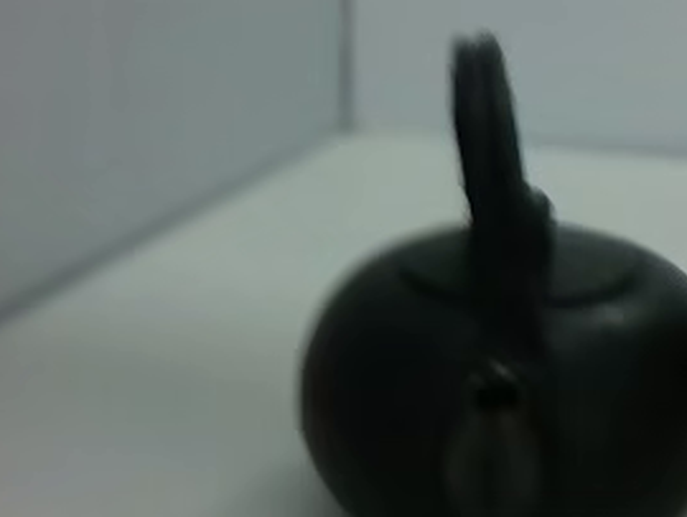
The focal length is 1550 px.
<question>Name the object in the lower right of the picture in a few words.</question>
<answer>A dark teapot</answer>
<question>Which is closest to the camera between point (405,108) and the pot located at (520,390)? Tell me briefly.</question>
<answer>Going with the pot located at (520,390).</answer>
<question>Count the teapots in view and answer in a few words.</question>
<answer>One teapot</answer>
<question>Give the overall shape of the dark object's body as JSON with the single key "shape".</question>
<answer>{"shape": "round"}</answer>
